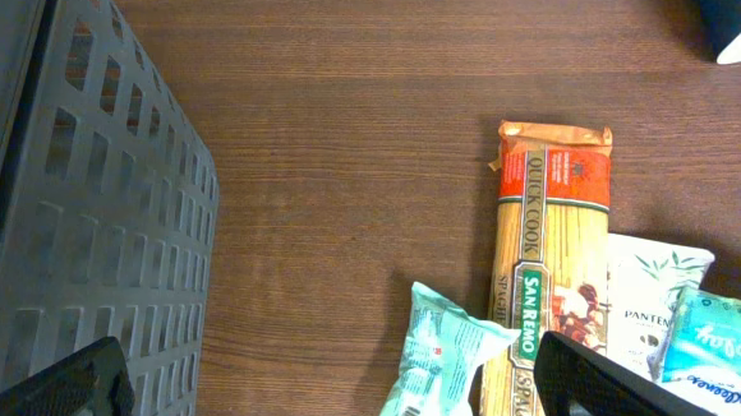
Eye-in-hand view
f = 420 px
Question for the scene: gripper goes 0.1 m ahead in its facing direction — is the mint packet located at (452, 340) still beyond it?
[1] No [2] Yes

[2]

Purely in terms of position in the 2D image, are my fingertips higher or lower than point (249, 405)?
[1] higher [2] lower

[1]

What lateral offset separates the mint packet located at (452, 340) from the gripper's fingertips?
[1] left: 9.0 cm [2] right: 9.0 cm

[2]

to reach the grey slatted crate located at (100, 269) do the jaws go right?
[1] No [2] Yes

[1]

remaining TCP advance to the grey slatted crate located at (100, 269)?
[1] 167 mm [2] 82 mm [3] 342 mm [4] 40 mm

[2]

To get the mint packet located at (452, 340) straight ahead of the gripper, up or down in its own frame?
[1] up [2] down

[2]

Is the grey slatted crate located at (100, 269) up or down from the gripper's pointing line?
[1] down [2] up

[1]

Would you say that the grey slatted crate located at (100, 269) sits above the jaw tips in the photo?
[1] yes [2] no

[1]

